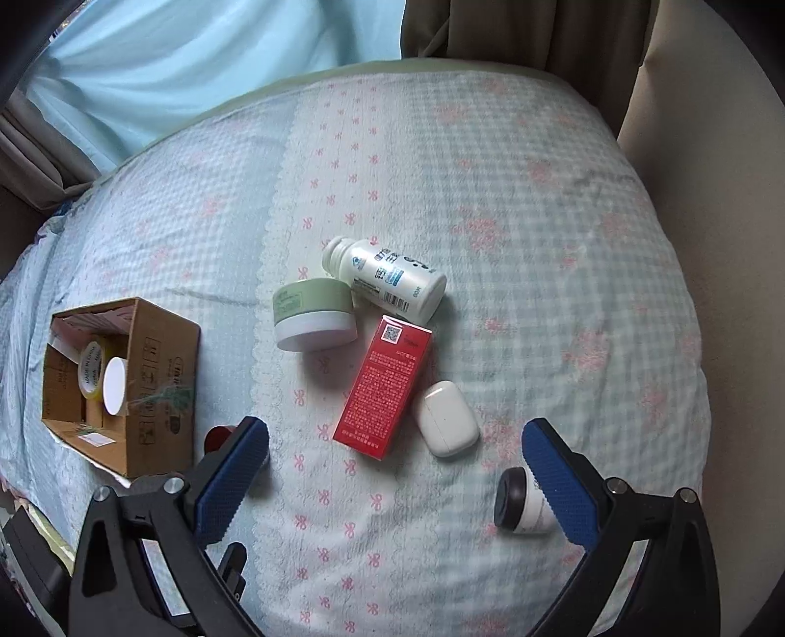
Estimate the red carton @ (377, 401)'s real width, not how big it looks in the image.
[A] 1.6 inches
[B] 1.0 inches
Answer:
[A]
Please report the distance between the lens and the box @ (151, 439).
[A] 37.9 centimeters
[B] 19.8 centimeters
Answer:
[B]
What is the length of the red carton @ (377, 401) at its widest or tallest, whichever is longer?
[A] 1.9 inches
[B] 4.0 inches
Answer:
[B]
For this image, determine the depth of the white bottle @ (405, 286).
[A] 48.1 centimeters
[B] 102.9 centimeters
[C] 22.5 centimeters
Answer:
[C]
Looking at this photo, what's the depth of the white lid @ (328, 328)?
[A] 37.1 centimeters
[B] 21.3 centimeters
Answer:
[B]
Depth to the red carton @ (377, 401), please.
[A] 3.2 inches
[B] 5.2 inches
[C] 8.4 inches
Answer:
[C]
